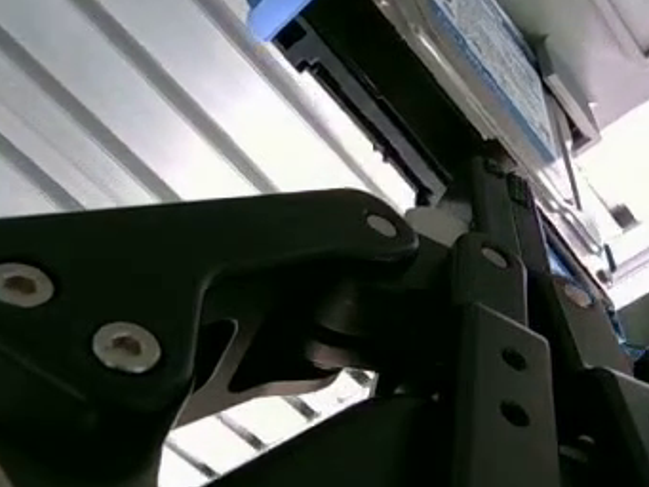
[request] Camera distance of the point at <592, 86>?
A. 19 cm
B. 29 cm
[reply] B
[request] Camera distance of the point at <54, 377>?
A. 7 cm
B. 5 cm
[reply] A
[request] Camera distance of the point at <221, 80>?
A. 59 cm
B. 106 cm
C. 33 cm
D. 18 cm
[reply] C
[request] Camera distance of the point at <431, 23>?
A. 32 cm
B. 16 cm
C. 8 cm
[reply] B
